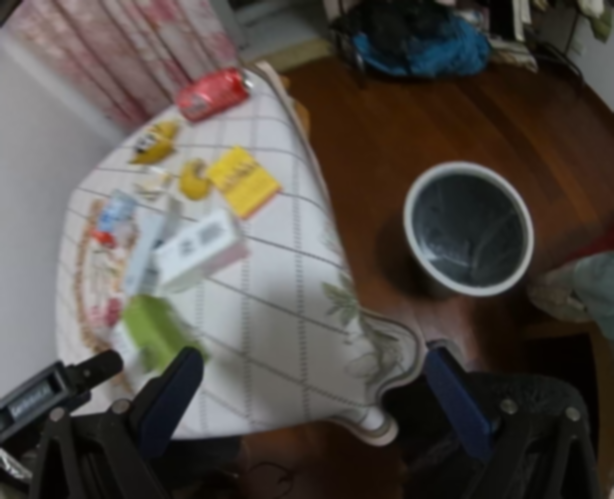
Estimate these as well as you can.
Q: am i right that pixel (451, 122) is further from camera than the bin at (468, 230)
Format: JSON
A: {"result": true}
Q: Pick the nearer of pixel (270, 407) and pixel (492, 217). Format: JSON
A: {"result": "pixel (270, 407)"}
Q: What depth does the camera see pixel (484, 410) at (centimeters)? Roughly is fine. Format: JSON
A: {"result_cm": 6}
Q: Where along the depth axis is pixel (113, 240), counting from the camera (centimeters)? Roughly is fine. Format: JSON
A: {"result_cm": 34}
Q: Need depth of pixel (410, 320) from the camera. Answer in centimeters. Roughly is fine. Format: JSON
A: {"result_cm": 60}
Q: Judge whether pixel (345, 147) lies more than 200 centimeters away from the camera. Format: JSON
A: {"result": false}
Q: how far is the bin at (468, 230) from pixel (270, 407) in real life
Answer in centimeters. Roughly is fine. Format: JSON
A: {"result_cm": 57}
